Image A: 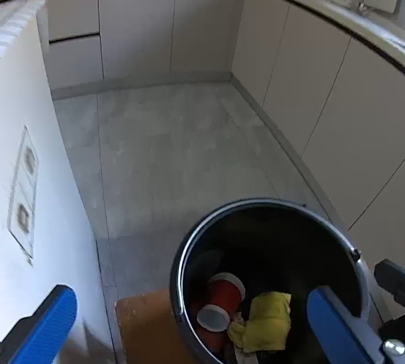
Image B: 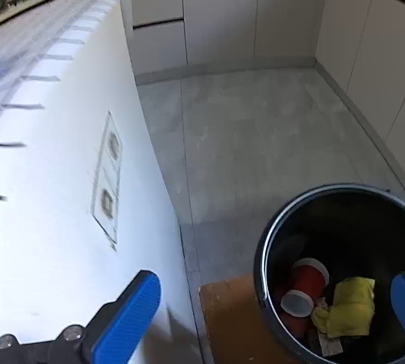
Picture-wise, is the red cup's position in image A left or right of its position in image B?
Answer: left
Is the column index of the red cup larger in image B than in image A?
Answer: yes
